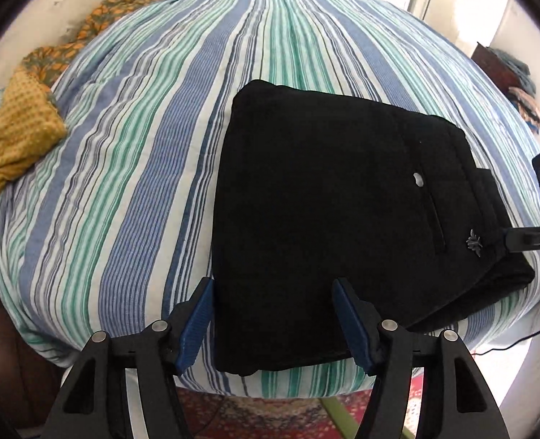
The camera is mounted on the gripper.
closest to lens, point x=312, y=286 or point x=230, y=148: point x=312, y=286
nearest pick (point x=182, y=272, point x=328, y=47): point x=182, y=272
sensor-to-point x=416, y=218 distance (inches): 5.8
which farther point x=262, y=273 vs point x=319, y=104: point x=319, y=104
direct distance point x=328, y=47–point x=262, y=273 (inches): 15.6
